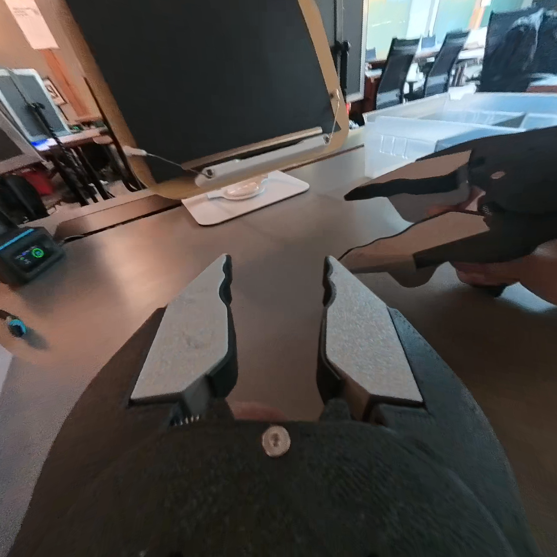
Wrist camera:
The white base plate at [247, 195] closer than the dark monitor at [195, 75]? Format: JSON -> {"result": false}
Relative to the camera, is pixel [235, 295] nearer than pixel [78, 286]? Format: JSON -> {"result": true}
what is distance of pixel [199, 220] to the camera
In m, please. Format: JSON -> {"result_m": 0.396}
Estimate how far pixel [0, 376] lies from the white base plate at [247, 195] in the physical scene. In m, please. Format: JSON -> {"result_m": 0.384}
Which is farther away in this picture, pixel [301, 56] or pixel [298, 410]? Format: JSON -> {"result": "pixel [301, 56]"}
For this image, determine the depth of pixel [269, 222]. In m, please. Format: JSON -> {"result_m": 0.372}
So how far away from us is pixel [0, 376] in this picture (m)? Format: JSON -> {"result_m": 0.208}
